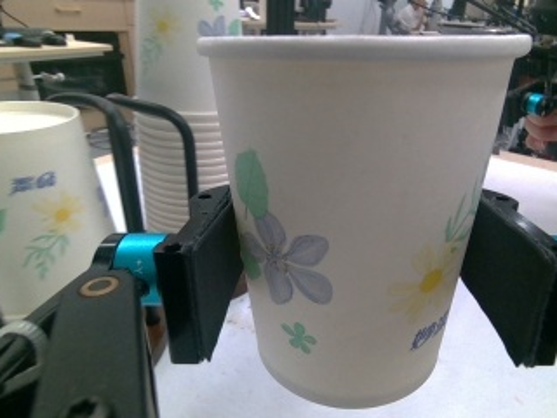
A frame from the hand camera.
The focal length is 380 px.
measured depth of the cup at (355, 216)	7 centimetres
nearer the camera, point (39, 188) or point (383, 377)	point (383, 377)
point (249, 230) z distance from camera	8 centimetres
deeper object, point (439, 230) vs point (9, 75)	point (9, 75)
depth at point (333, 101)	6 centimetres
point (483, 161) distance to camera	7 centimetres
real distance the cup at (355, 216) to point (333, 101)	2 centimetres
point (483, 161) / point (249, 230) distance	5 centimetres
